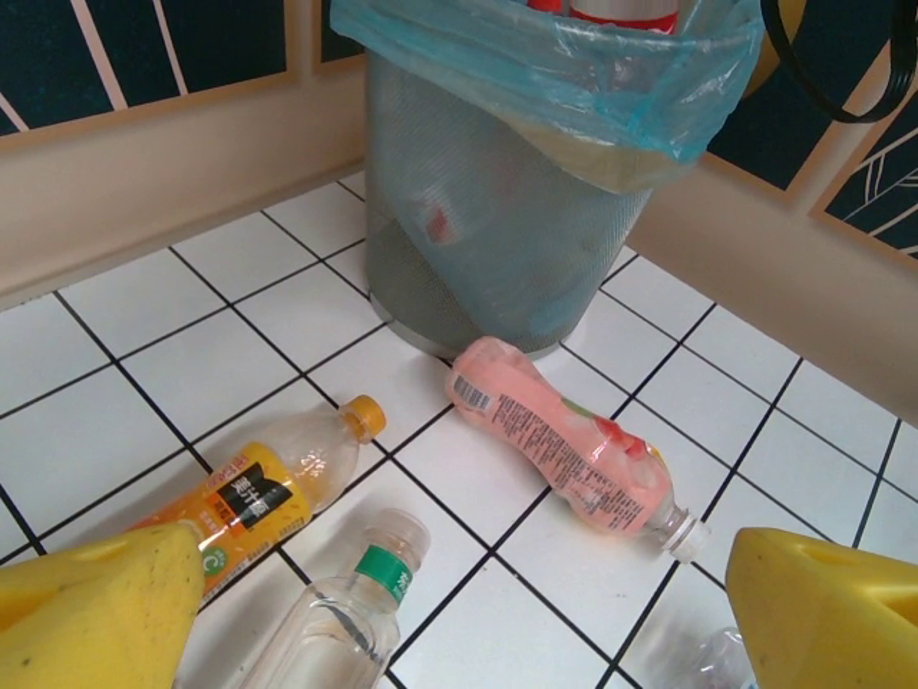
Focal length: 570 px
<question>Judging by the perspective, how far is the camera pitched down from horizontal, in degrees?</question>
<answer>47</answer>
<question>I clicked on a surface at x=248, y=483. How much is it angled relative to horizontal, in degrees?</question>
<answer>10</answer>
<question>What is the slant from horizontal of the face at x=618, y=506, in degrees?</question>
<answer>62</answer>
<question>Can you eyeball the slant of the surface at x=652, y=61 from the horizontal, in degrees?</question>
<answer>68</answer>
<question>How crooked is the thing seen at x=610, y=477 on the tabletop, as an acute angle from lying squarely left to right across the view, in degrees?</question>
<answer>41</answer>
